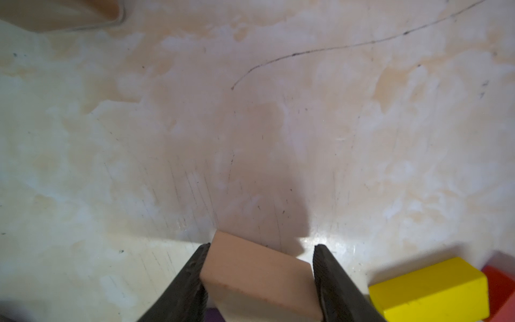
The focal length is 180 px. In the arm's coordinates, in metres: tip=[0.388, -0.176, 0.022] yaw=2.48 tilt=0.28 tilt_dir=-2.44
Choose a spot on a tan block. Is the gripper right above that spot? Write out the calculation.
Tan block: at (259, 278)
Spot straight below the gripper: (258, 256)
Offset right in the image ~ -0.001 m
Offset up in the image ~ 0.004 m
Image right, in the arm's axes = (cos(yaw), sin(yaw)) = (cos(2.48), sin(2.48)) = (-0.789, 0.614)
Image up, in the arm's axes = (-sin(yaw), cos(yaw)) = (-0.614, -0.789)
Move = offset right * image right + offset up * image up = -0.001 * (-0.789, 0.614) + 0.004 * (-0.614, -0.789) = (-0.002, -0.004) m
New position = tip + move = (0.388, -0.176) + (-0.002, -0.004) = (0.386, -0.180) m
Distance to move = sqrt((-0.002)**2 + (-0.004)**2) = 0.004 m
Lined up (within 0.02 m)? 0.004 < 0.02, so yes
